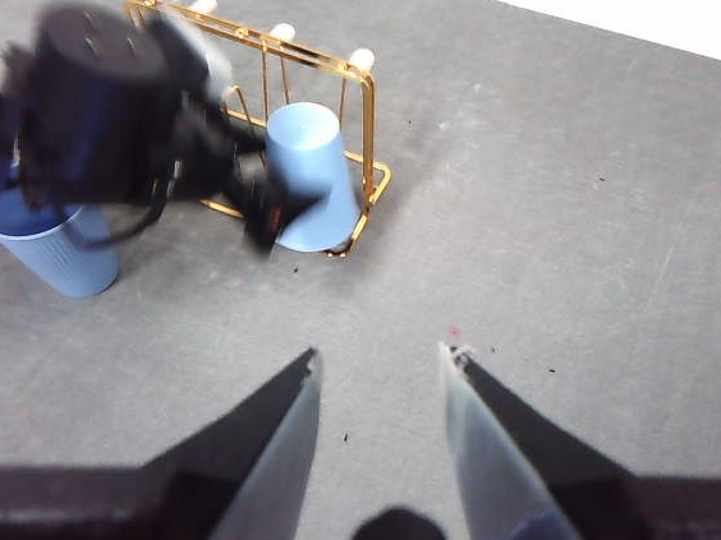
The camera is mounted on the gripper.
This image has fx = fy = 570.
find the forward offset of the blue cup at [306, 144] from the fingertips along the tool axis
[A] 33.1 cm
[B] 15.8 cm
A

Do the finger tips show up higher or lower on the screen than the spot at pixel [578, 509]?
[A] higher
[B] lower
A

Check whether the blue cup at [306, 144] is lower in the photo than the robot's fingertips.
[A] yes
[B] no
B

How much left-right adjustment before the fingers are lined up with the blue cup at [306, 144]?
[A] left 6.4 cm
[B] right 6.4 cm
A

